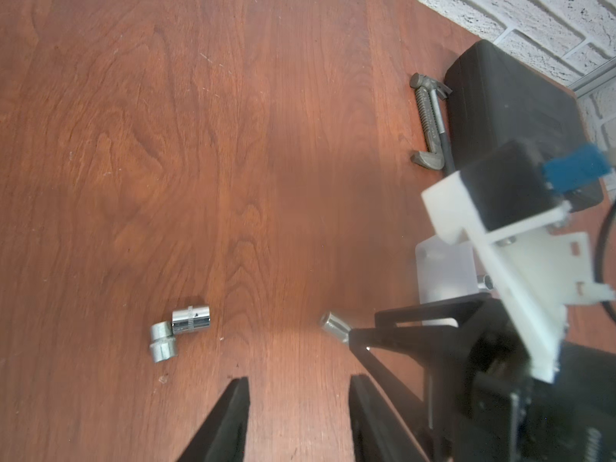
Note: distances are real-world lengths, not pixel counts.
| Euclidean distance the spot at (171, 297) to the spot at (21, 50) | 21.3 centimeters |
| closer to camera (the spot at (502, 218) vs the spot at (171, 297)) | The spot at (502, 218) |
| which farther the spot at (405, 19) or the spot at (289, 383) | The spot at (405, 19) |
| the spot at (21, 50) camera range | 19.6 centimeters |
